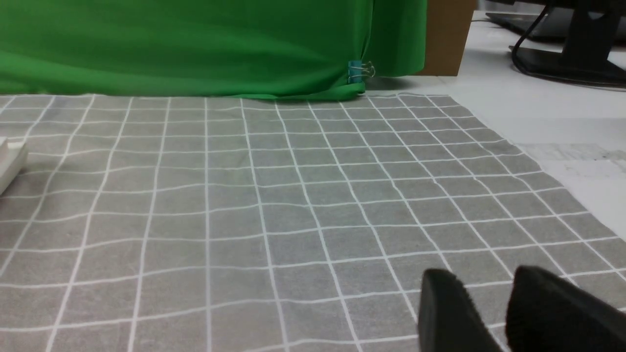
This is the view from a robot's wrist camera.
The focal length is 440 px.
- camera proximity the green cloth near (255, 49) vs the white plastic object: white plastic object
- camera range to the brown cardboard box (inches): 27
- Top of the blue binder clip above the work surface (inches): 2
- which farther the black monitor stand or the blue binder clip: black monitor stand
